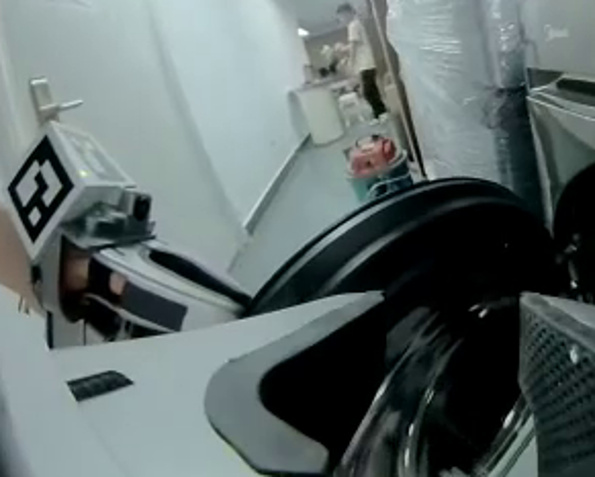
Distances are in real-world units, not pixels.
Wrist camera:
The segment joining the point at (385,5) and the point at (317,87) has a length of 2.49 m.
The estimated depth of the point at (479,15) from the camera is 0.45 m.
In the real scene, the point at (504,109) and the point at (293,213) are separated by 1.79 m, point to point.
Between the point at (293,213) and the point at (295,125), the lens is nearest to the point at (293,213).
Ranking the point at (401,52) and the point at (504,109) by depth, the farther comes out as the point at (401,52).
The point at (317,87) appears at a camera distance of 3.54 m.
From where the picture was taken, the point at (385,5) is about 1.16 m away.
